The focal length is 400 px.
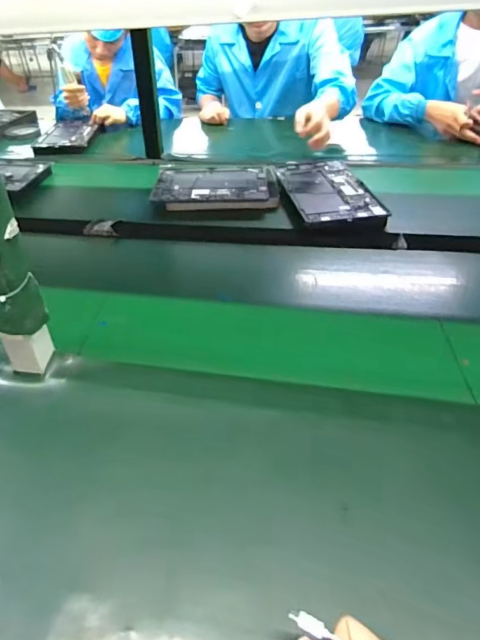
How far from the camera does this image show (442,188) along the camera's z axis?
143.1cm

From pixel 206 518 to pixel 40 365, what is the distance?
27.1 centimetres

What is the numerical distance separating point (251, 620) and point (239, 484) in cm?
11.5

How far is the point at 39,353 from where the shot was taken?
54.0cm

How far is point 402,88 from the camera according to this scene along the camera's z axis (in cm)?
119.7

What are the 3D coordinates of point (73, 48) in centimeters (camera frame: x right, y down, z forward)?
(-55.9, -91.7, 112.5)

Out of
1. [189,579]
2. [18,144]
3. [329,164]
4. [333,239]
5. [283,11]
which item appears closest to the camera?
[283,11]

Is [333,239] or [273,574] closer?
[273,574]

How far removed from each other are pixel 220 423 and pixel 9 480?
0.24 m

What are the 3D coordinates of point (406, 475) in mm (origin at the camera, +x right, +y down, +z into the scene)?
(164, 145, 506)

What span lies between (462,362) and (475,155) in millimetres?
734

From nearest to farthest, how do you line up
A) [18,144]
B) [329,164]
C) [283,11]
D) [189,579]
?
[283,11] → [189,579] → [329,164] → [18,144]

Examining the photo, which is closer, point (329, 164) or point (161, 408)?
point (161, 408)

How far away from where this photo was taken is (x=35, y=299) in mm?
466

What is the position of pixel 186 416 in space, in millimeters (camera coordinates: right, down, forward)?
(-74, 110, 557)

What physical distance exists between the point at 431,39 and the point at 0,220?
4.523ft

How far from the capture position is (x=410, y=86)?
1184mm

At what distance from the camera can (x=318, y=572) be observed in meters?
0.51

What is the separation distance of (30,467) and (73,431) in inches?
2.22

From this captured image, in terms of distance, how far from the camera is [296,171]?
91.2 centimetres

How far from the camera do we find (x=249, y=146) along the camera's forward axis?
1305mm

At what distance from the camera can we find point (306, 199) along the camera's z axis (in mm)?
825

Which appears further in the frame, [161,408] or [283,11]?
[161,408]
